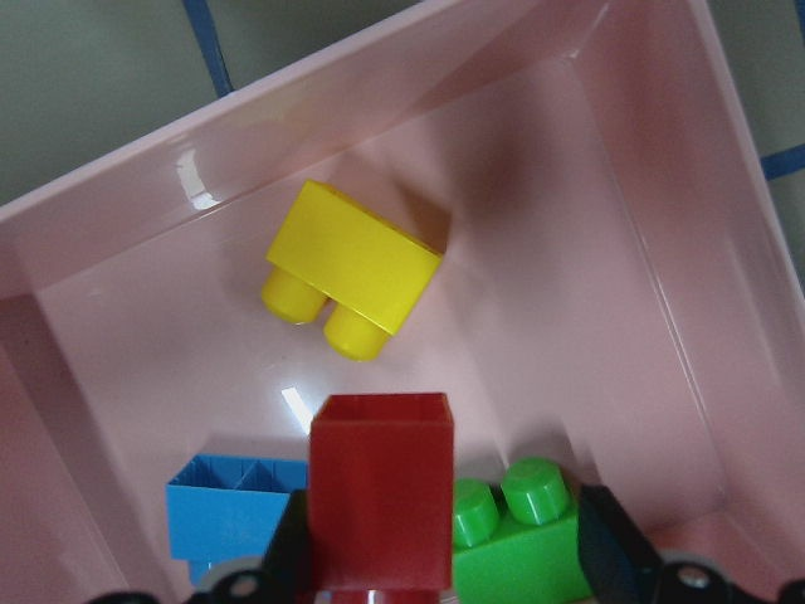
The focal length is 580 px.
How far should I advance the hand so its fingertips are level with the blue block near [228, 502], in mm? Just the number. 94
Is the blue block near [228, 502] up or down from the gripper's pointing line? down
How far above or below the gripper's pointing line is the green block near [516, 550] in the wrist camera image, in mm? down: 55
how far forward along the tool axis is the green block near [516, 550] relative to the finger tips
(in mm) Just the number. 83
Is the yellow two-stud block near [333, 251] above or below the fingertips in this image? Above.
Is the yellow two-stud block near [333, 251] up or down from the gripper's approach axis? up
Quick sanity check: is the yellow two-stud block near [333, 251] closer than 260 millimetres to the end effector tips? Yes.
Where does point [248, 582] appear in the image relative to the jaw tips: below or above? Below.
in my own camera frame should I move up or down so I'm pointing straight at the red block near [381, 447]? up
